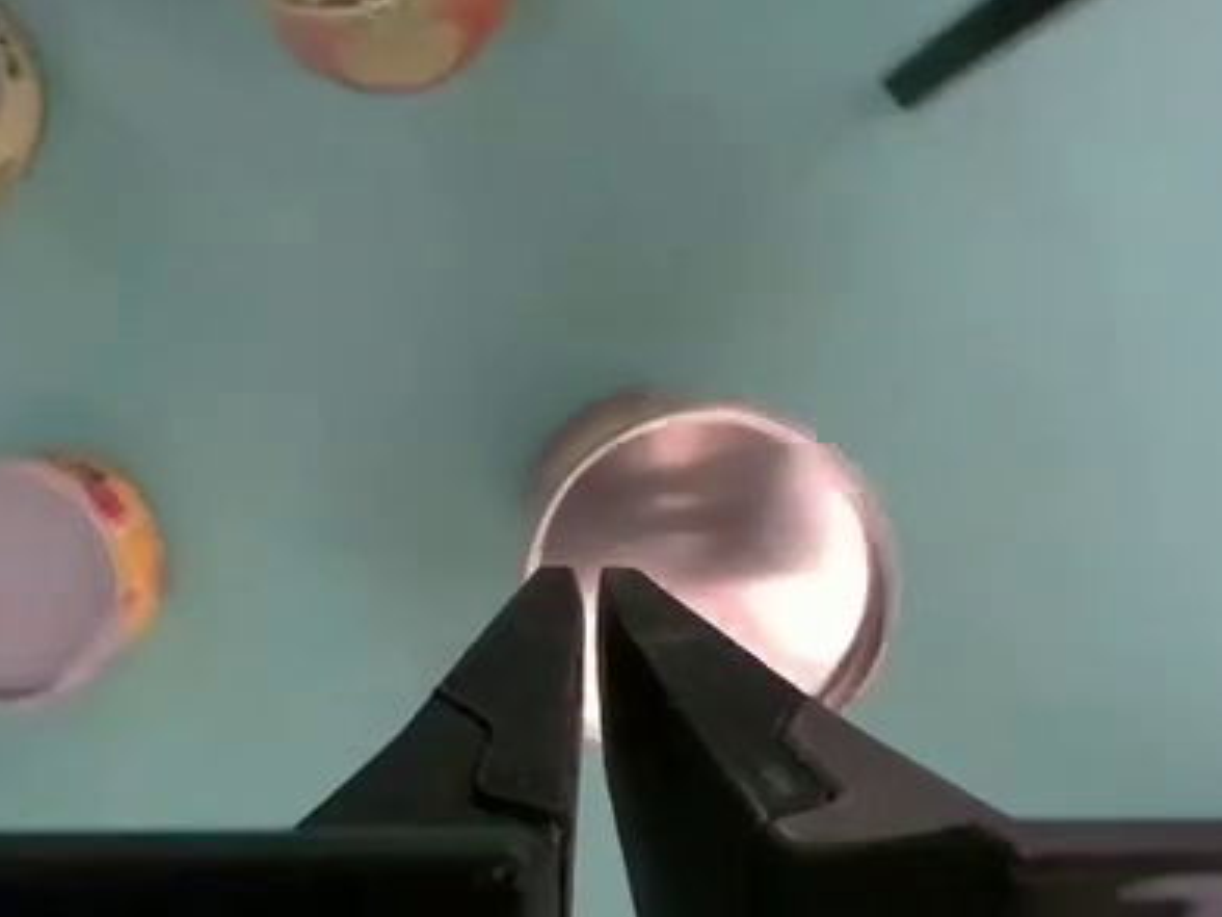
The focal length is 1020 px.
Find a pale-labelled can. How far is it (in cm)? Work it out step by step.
Position in the image: (23, 550)
Edge pixels: (5, 464), (35, 699)
Apparent size = √((35 − 5)² + (699 − 464)²) = 237 px
Real size ≈ 5.9 cm
Depth = focal length × real size ÷ apparent size = 1020 × 5.9 ÷ 237 = 25.4 cm
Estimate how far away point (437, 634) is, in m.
0.285
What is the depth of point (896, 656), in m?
0.282
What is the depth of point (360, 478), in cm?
28.1
